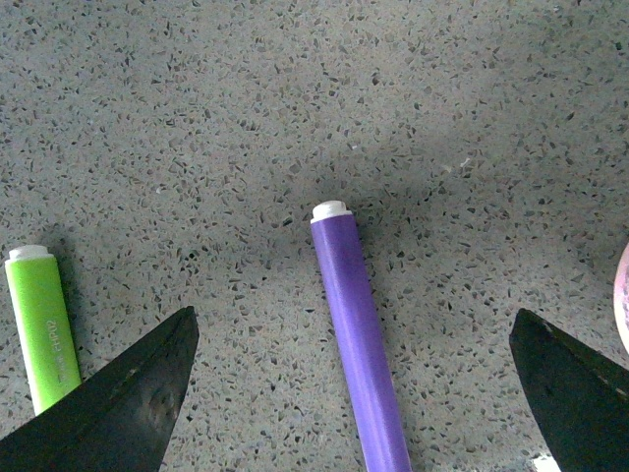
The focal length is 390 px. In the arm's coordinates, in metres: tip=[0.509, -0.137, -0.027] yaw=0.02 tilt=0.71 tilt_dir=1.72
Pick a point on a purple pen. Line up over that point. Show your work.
Purple pen: at (335, 233)
Spot straight below the gripper: (348, 321)
Offset right in the image ≈ -0.005 m
Offset up in the image ≈ 0.028 m
Image right, in the arm's axes = (cos(yaw), sin(yaw)) = (cos(0.02), sin(0.02)) = (1.000, 0.020)
Image up, in the arm's axes = (-sin(yaw), cos(yaw)) = (-0.020, 1.000)
Move = offset right · image right + offset up · image up = -0.005 · (1.000, 0.020) + 0.028 · (-0.020, 1.000) = (-0.006, 0.028) m
Target = tip + move = (0.509, -0.137) + (-0.006, 0.028) = (0.503, -0.109) m
Length of the move = √((-0.006)² + 0.028²) = 0.029 m
Lined up to begin with (within 0.02 m)? 0.029 ≥ 0.02, so no
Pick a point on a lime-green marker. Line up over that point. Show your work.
Lime-green marker: at (44, 333)
Spot straight below the gripper: (348, 321)
Offset right in the image ≈ -0.111 m
Offset up in the image ≈ -0.008 m
Image right, in the arm's axes = (cos(yaw), sin(yaw)) = (cos(0.02), sin(0.02)) = (1.000, 0.020)
Image up, in the arm's axes = (-sin(yaw), cos(yaw)) = (-0.020, 1.000)
Move = offset right · image right + offset up · image up = -0.111 · (1.000, 0.020) + (-0.008) · (-0.020, 1.000) = (-0.111, -0.010) m
Target = tip + move = (0.509, -0.137) + (-0.111, -0.010) = (0.398, -0.147) m
Length of the move = √((-0.111)² + (-0.010)²) = 0.111 m
Lined up to begin with (within 0.02 m)? 0.111 ≥ 0.02, so no
